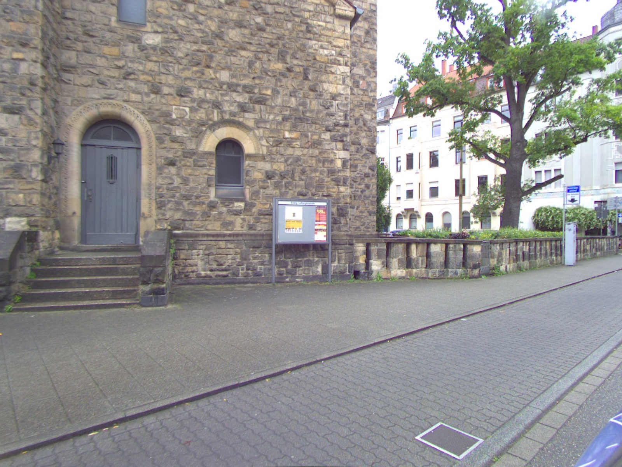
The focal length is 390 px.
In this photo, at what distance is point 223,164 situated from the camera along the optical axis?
1077 centimetres

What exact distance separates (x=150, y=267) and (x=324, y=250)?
4455 mm

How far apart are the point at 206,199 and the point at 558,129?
21658mm

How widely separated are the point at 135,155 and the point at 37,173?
2093 millimetres

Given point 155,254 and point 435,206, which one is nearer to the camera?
point 155,254

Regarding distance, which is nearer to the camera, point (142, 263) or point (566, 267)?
point (142, 263)

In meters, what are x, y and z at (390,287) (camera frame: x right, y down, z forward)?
(1.85, 1.20, 8.98)

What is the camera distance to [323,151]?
32.2 feet

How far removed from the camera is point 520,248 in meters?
13.2

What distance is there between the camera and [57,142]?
746 centimetres

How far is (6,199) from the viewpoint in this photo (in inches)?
275

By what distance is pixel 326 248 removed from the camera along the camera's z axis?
9.76 m

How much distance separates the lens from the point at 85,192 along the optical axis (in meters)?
8.56

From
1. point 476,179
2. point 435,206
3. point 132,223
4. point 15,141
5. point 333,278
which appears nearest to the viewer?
point 15,141

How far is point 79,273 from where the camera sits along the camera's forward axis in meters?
6.95

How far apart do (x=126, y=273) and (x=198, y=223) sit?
7.00ft

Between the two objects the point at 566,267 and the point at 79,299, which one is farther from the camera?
the point at 566,267

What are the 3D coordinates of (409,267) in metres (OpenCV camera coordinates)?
(2.71, 0.91, 10.64)

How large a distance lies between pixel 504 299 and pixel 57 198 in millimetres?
9419

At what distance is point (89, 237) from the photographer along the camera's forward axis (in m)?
8.53

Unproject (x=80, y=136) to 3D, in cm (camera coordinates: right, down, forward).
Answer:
(-504, -204, 842)

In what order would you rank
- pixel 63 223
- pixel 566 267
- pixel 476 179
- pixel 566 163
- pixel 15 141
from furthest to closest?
1. pixel 476 179
2. pixel 566 163
3. pixel 566 267
4. pixel 63 223
5. pixel 15 141

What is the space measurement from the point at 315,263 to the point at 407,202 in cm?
4119
